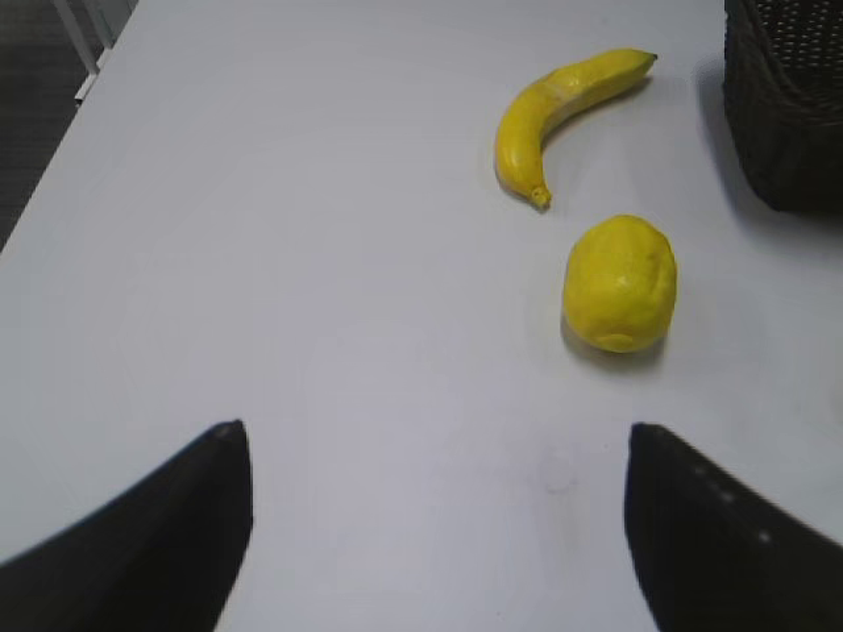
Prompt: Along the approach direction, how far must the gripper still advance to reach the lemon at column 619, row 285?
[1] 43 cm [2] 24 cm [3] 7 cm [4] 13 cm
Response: 2

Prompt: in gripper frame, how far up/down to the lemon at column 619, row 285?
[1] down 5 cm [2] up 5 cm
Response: 1

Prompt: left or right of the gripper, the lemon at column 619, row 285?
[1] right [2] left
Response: 1

